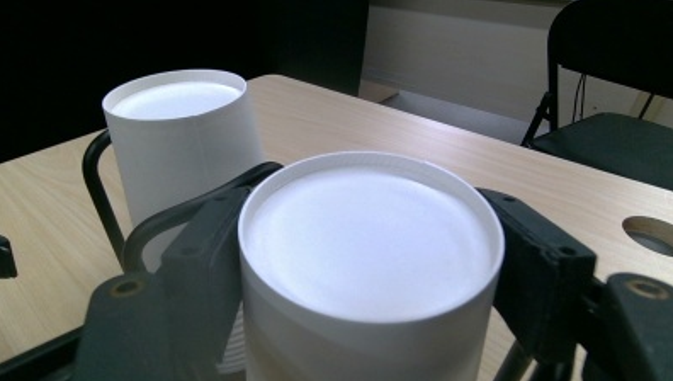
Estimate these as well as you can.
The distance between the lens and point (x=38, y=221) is 31 centimetres.
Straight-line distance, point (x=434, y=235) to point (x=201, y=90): 11 centimetres.
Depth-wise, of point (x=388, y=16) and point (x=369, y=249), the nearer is point (x=369, y=249).
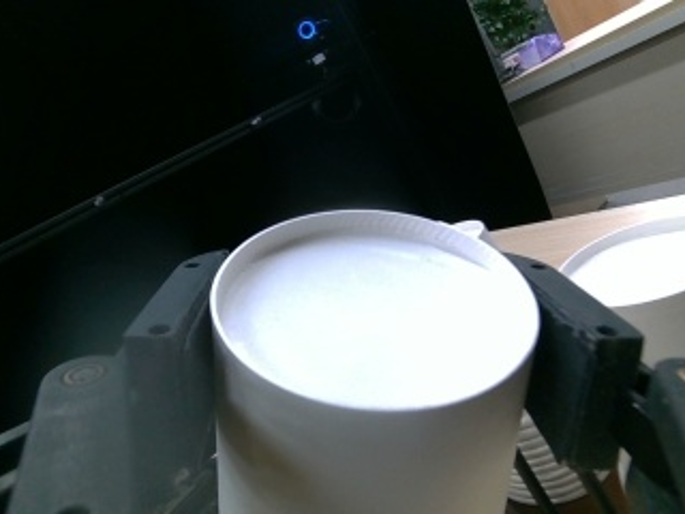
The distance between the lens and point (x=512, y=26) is 400 centimetres.
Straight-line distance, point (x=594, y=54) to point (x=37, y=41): 157 centimetres.
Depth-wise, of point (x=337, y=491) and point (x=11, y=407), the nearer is point (x=337, y=491).
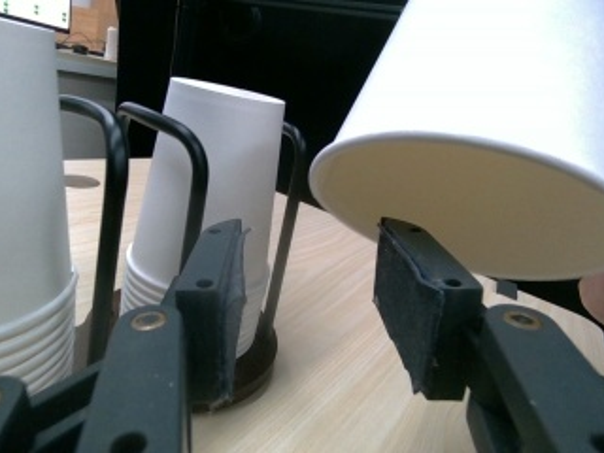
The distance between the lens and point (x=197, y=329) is 8 centimetres.
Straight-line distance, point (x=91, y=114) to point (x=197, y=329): 11 centimetres.
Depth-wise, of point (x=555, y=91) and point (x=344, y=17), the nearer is point (x=555, y=91).
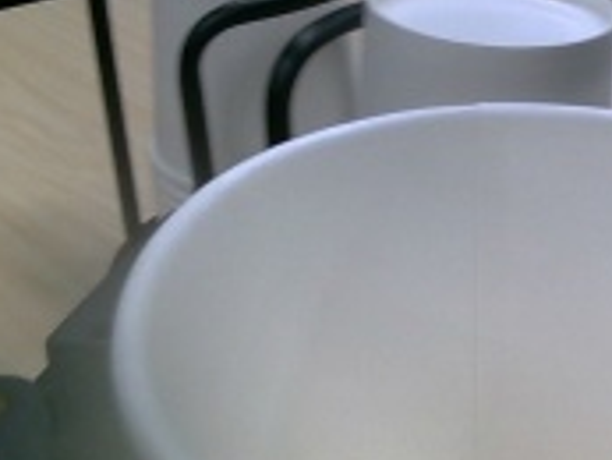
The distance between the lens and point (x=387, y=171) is 10 centimetres.
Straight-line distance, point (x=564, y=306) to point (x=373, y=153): 3 centimetres.
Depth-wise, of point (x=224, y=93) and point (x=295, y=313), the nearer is point (x=295, y=313).
